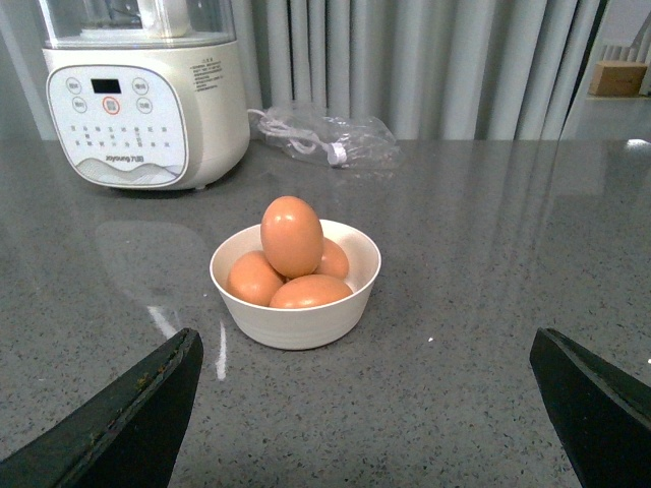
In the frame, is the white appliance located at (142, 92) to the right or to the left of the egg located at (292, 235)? left
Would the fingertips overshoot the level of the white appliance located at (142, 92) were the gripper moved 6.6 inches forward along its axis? nope
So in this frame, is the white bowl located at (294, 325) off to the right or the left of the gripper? left
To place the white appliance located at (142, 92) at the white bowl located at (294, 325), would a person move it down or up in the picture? down
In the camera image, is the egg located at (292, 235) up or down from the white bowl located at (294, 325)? up
